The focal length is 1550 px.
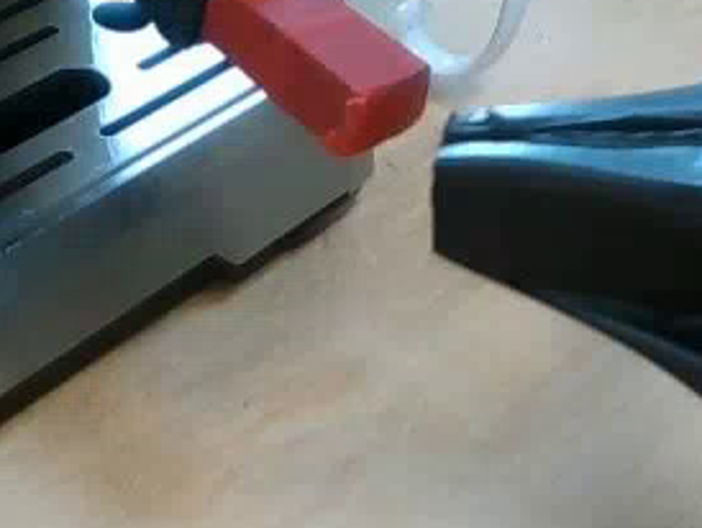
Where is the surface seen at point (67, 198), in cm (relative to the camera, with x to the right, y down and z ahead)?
(-7.5, -1.7, 41.0)

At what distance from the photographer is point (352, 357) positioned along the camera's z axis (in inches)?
18.39

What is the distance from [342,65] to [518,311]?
0.695 feet

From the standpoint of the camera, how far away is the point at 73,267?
0.404 m

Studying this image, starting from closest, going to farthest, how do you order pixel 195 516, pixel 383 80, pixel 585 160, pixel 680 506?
pixel 585 160, pixel 383 80, pixel 195 516, pixel 680 506

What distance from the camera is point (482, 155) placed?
0.263 m

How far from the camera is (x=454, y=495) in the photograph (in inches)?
16.99

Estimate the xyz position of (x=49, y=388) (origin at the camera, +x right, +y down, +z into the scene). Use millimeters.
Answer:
(-85, 35, 434)

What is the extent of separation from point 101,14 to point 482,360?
16.1cm

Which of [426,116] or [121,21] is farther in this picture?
[426,116]

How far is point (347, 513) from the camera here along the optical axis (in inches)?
16.52

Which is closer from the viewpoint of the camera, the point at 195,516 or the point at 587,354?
the point at 195,516

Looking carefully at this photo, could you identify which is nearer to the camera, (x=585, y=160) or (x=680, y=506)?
(x=585, y=160)

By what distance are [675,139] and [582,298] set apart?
0.099 ft

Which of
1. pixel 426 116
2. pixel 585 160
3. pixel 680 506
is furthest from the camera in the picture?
pixel 426 116

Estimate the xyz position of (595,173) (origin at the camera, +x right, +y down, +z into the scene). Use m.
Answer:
(0.039, -0.014, 0.251)

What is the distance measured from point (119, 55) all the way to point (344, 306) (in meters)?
0.104

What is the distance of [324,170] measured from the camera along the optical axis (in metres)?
0.483

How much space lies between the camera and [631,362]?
0.487 m

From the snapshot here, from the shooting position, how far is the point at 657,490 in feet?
1.467

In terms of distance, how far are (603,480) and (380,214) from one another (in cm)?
12.5

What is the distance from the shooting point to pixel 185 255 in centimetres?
44.0

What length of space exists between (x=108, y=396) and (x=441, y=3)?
0.266 m
